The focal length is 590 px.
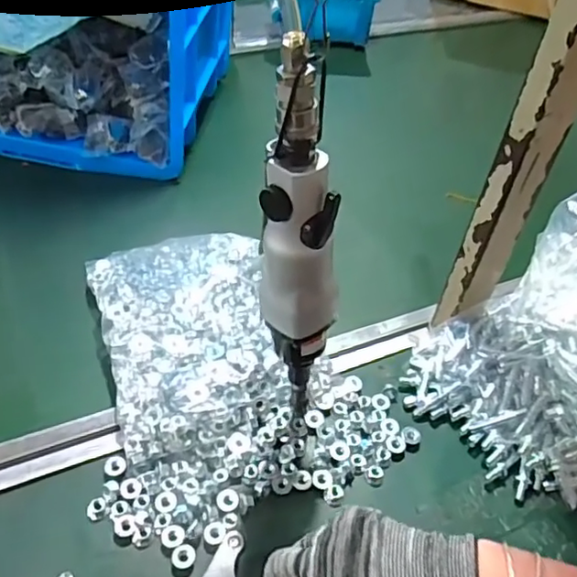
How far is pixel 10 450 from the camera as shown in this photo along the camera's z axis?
0.484 meters

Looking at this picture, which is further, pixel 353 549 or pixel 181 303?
pixel 181 303

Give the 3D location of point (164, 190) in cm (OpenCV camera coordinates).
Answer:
(-15.4, -12.2, 73.7)

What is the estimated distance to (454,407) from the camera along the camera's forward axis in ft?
1.753

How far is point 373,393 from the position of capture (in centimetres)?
54.8

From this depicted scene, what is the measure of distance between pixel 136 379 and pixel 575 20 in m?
0.416

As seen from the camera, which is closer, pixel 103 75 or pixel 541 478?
pixel 541 478

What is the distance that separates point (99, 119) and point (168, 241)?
0.775ft

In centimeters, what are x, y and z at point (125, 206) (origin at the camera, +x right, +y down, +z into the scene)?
(-19.7, -9.9, 71.9)

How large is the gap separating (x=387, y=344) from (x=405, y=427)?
8.8 centimetres

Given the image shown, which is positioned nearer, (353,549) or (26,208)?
(353,549)

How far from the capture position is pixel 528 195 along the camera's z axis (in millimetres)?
470

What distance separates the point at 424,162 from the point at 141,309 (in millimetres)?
467

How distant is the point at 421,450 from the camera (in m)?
0.519

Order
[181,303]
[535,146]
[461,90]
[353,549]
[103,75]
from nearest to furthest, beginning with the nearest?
[353,549] → [535,146] → [181,303] → [103,75] → [461,90]

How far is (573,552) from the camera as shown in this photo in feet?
1.531

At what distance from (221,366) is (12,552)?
0.207 m

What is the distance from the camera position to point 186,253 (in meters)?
0.621

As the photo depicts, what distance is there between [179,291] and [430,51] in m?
0.783

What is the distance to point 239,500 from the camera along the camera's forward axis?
46.6 cm

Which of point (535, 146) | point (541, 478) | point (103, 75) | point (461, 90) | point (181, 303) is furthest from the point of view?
point (461, 90)

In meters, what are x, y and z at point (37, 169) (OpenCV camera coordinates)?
(-0.324, -0.153, 0.766)

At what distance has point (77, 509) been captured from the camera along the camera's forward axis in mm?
456
